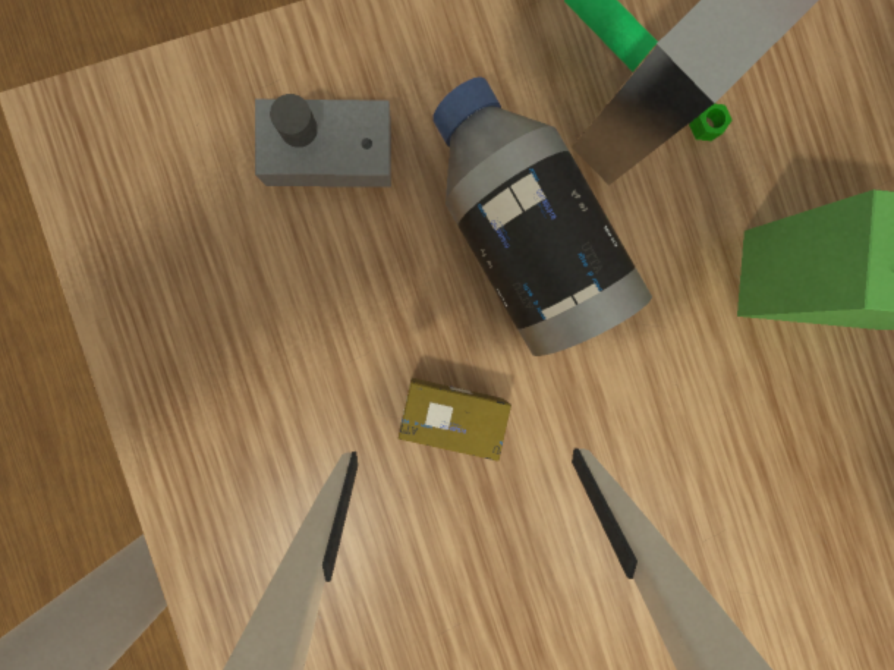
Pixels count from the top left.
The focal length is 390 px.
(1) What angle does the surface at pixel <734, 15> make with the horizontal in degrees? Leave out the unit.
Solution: 0
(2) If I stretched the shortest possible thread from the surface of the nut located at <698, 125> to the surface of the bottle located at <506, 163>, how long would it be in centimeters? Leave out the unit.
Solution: 9
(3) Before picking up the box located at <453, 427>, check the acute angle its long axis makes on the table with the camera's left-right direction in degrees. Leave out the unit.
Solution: 13
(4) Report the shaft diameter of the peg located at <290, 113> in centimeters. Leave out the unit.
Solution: 2
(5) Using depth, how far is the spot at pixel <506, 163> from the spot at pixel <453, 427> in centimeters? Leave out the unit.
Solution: 12
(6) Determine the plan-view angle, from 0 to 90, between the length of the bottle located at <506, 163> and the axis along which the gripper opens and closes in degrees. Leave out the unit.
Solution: 61
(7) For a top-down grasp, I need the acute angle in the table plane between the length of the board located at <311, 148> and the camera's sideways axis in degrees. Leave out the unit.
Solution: 0
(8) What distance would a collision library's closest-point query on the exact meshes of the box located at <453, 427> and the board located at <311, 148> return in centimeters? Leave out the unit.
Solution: 11
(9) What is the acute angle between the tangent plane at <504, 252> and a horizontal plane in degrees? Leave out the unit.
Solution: 52
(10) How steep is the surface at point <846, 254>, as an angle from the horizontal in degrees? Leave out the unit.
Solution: 90
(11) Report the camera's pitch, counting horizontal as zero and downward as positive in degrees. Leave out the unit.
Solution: 85
